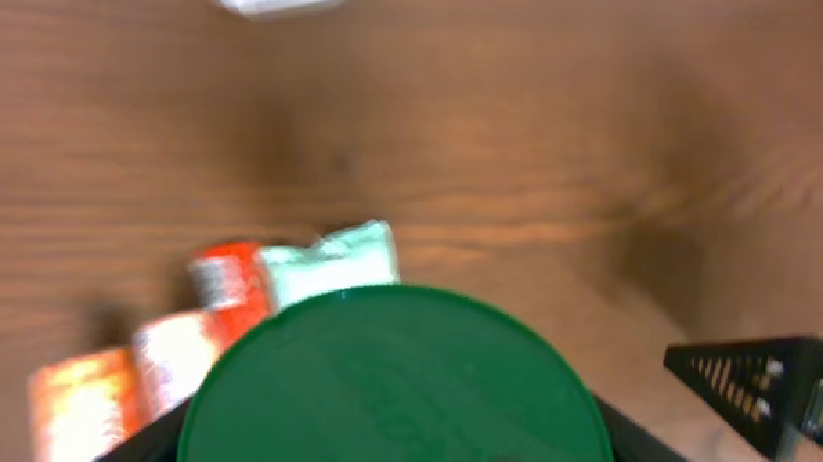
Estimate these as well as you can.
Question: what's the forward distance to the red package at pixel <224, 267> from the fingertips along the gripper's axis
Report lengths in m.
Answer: 0.183 metres

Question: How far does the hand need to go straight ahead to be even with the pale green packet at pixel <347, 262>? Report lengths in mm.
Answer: 190 millimetres

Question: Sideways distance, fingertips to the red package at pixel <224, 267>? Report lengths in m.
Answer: 0.102 metres left

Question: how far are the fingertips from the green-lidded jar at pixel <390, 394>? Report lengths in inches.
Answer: 1.2 inches

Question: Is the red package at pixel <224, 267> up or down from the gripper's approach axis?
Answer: down

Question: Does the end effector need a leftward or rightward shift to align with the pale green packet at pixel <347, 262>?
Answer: left

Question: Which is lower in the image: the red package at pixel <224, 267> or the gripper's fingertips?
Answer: the gripper's fingertips

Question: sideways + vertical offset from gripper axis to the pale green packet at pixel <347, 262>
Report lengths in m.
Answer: 0.023 metres left, 0.064 metres down

